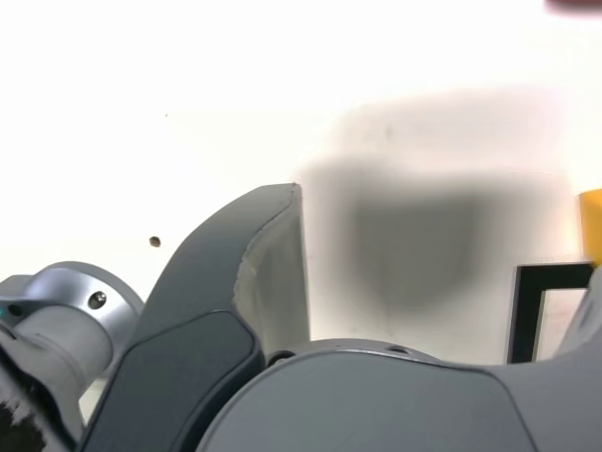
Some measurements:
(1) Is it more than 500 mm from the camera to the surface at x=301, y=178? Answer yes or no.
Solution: no
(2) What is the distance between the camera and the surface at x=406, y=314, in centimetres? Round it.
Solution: Close to 26 cm.
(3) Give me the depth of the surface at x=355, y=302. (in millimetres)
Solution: The surface at x=355, y=302 sits about 262 mm away.
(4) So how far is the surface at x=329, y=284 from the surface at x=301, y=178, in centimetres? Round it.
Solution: The distance is about 8 cm.
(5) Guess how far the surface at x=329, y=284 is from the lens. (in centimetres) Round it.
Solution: Close to 26 cm.
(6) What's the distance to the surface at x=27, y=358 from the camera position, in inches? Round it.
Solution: Close to 9 in.
